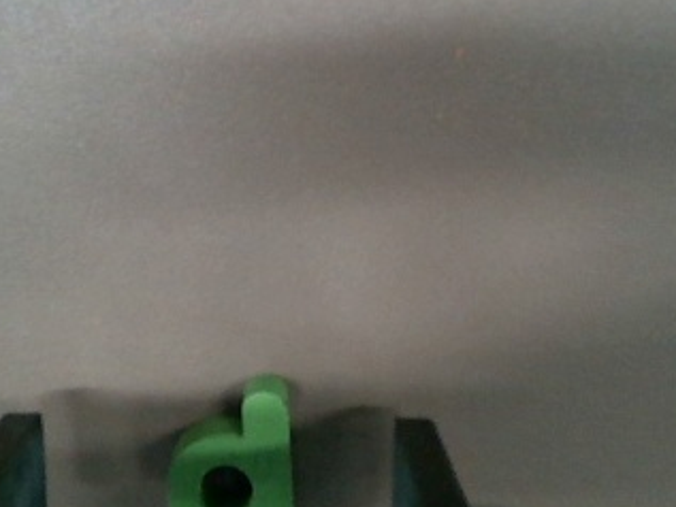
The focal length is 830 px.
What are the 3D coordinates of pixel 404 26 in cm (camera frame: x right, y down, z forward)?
(1.2, -4.0, 14.3)

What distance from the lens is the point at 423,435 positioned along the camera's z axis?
0.150m

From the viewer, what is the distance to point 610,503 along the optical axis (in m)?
0.171

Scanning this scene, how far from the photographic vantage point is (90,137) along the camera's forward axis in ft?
0.488

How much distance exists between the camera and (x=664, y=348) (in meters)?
0.161

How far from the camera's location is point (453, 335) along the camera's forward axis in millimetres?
161

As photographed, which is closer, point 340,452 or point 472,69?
point 472,69

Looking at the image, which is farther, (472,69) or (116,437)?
(116,437)

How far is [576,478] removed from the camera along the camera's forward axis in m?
0.169

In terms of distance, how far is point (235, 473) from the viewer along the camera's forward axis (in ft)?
0.552

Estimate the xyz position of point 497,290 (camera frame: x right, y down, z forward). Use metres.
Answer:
(0.029, 0.007, 0.158)

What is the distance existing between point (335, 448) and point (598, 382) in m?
0.052

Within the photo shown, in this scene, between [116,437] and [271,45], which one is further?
[116,437]

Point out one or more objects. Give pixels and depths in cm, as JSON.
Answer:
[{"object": "green letter", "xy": [231, 476], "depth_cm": 16.8}]

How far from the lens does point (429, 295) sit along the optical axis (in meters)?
0.158

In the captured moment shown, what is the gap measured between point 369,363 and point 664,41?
7.9 cm

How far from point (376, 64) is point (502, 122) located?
25 mm
